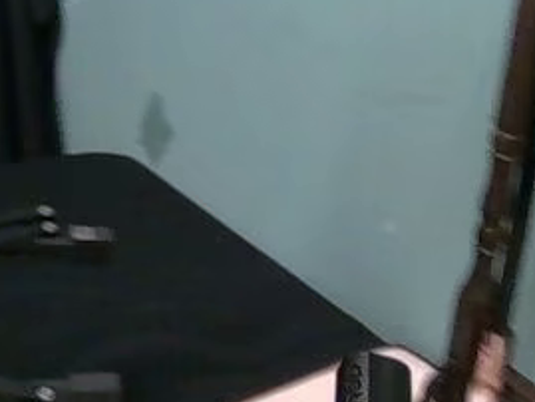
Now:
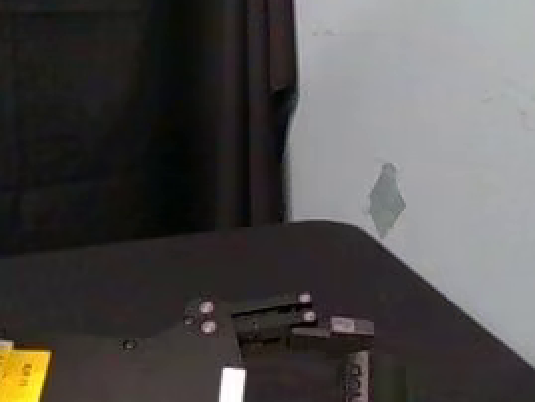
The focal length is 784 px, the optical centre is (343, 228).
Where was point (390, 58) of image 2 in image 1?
out of view
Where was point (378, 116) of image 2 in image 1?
[142, 45]
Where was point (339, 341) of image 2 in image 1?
[82, 248]
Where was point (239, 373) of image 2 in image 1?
out of view
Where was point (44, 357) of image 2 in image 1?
out of view
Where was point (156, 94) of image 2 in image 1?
out of view
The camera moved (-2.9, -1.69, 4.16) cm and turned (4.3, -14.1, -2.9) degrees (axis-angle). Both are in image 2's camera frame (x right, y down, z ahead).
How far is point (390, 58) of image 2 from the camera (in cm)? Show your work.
In image 1: out of view, so can't triangulate
Depth ≈ 70.5 cm
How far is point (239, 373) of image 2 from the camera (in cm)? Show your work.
In image 1: out of view, so can't triangulate
Depth ≈ 35.0 cm
